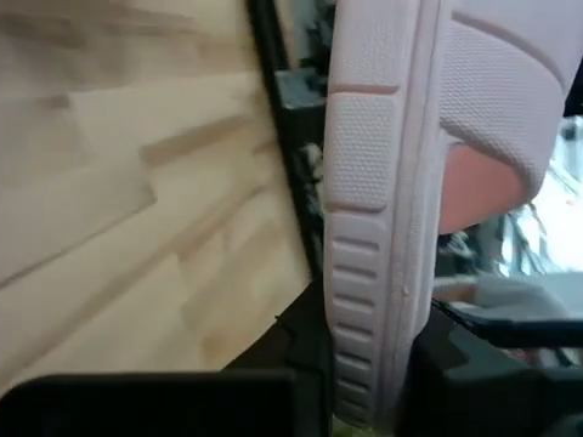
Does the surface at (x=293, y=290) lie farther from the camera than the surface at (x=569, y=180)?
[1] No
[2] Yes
1
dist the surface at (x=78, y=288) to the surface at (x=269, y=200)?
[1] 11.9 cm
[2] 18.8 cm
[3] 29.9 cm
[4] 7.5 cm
3
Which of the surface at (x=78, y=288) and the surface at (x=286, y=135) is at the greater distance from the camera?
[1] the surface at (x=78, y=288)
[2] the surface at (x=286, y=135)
2
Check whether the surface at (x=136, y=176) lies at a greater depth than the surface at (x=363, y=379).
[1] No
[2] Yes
2
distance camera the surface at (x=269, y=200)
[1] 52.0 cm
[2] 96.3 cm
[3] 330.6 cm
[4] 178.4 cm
1
